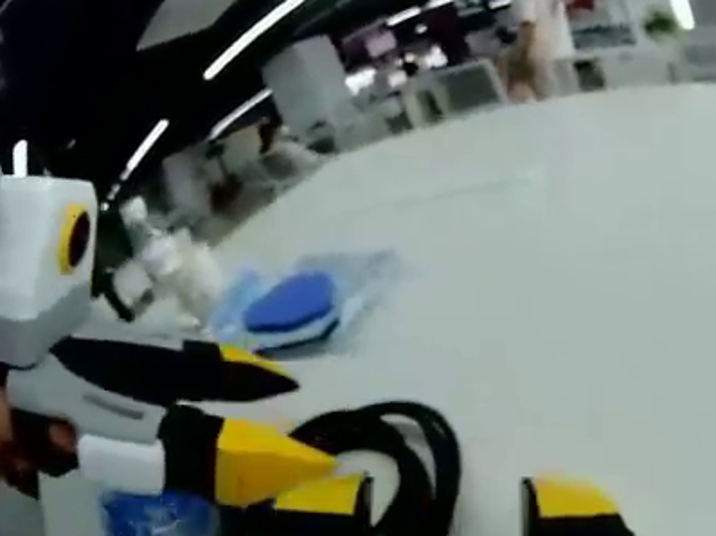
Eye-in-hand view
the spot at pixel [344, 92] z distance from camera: 560.6 centimetres.
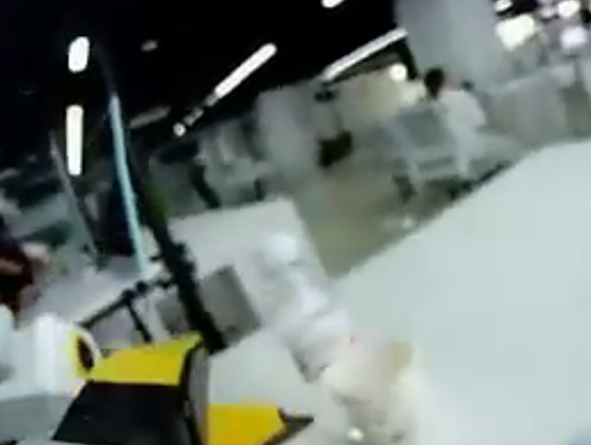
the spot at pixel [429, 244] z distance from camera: 77.5 centimetres.
